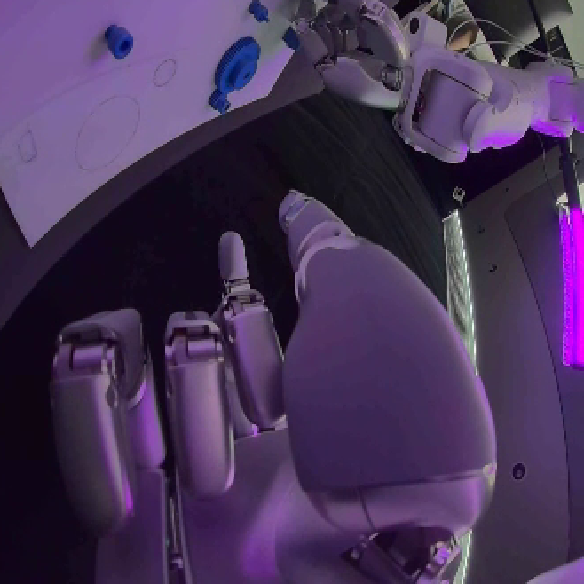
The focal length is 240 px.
How much distance separates the camera from the point at x=364, y=153?
A. 100 cm
B. 48 cm
C. 69 cm
D. 146 cm
-> D
Tell me the distance from the camera to the point at x=153, y=116.
A. 12 cm
B. 19 cm
C. 4 cm
D. 7 cm
-> B
i need the depth for the point at x=192, y=93
A. 11 cm
B. 21 cm
-> B
Pick the nearer of the point at x=217, y=34 and the point at x=469, y=206.
A. the point at x=217, y=34
B. the point at x=469, y=206
-> A
If I'm looking through this camera, how far away is the point at x=206, y=86?
A. 5 cm
B. 11 cm
C. 22 cm
-> C
i need the depth for the point at x=407, y=162
A. 208 cm
B. 118 cm
C. 67 cm
-> A
What distance is there between the point at x=206, y=86 and the point at x=364, y=153?
A. 148 cm
B. 276 cm
C. 79 cm
D. 515 cm
-> A
